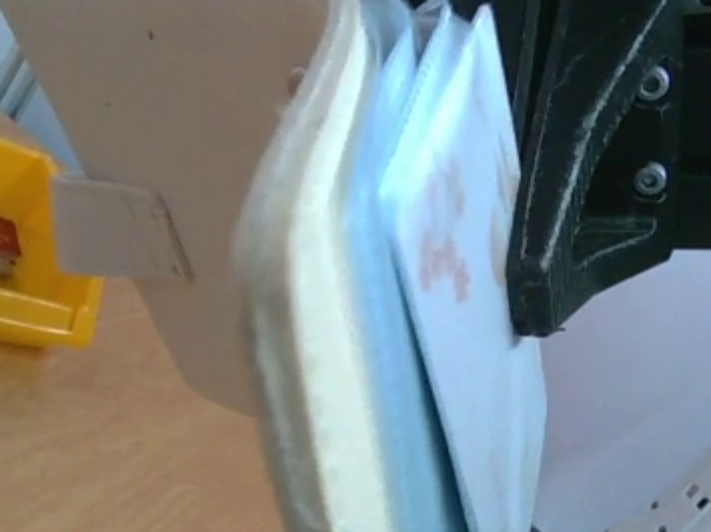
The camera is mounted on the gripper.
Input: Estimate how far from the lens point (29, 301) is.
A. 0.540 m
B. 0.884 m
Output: A.
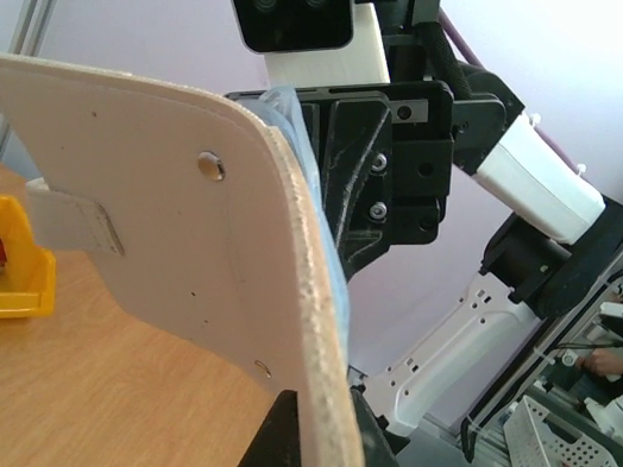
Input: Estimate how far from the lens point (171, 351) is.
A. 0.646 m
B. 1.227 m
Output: A.
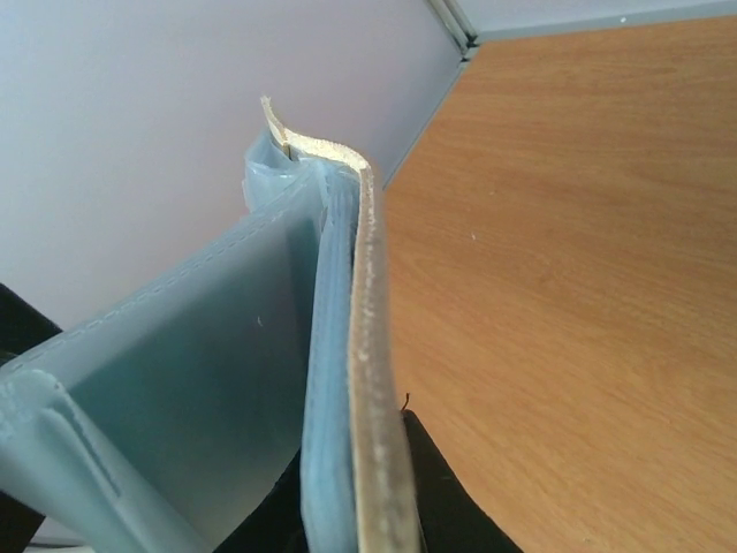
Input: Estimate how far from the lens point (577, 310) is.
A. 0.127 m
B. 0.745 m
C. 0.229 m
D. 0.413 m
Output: D.
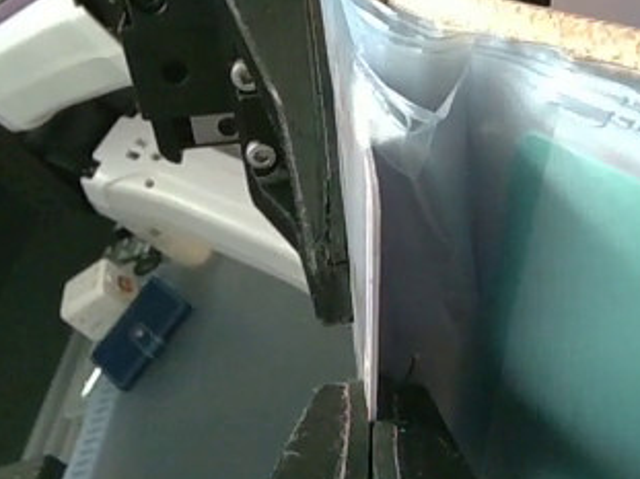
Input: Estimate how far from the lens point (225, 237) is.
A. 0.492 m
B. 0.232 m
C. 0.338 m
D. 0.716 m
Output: A.
